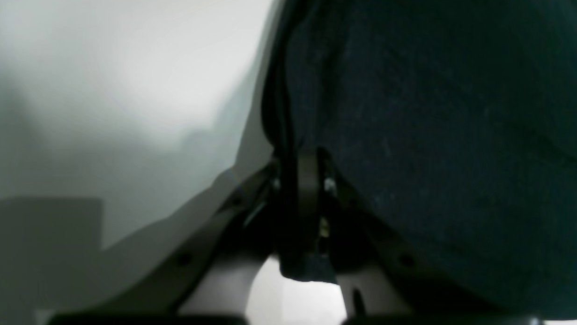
Estimate the distance from the camera to the spot at pixel (446, 114). Report lengths in inches. ~5 inches
Quick one: depth of the spot at pixel (25, 200), in inches? ~4 inches
What depth does the camera see the spot at pixel (79, 101) at, in inches? ~4 inches
